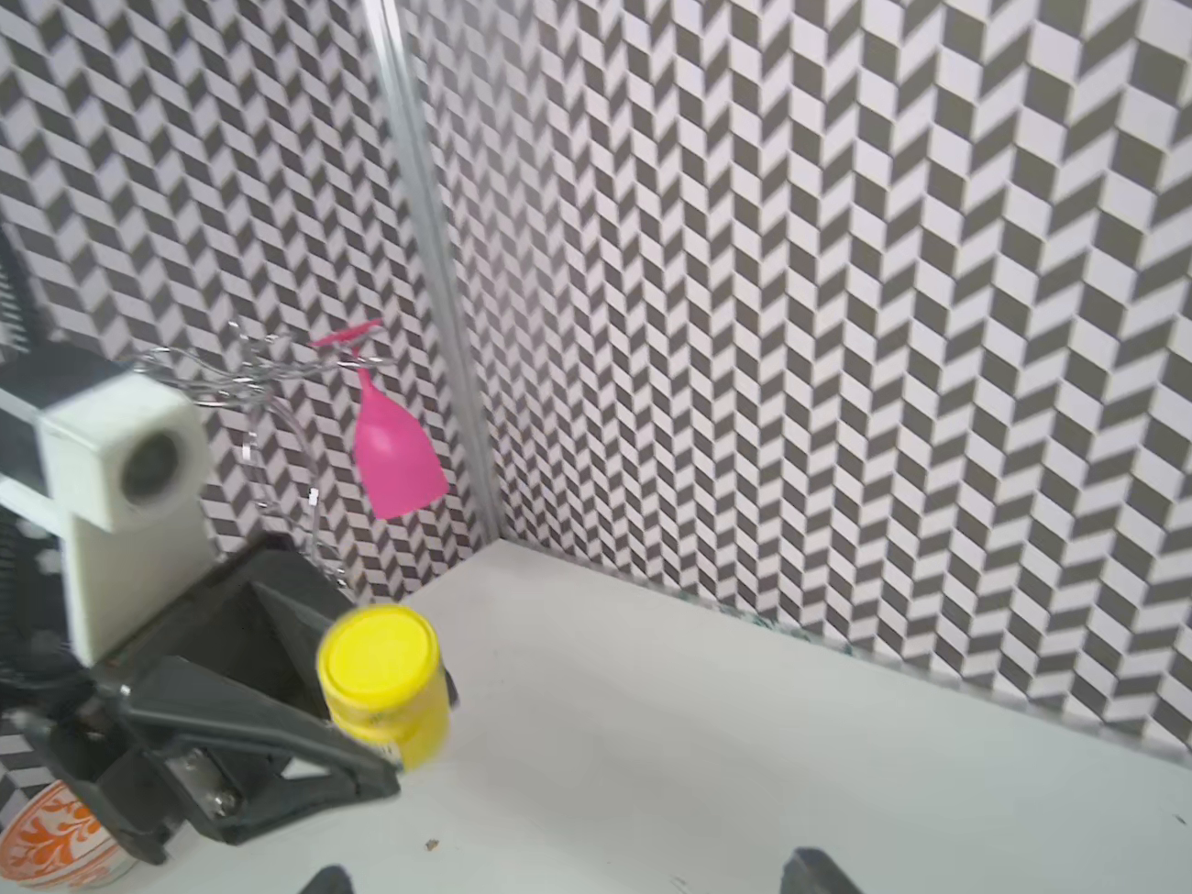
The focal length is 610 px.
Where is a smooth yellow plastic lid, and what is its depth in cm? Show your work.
Position in the image: (379, 658)
Opposite edges: (340, 700), (415, 611)
Apparent size = sqrt((415 - 340)^2 + (700 - 611)^2) = 116 px
Physical size ≈ 3.1 cm
Distance from the camera = focal length * physical size / apparent size = 610 * 3.1 / 116 = 16.3 cm
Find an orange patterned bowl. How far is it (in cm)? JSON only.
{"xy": [54, 845], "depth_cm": 49.7}
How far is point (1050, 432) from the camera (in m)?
0.420
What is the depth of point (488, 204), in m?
0.690
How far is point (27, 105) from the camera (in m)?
0.515
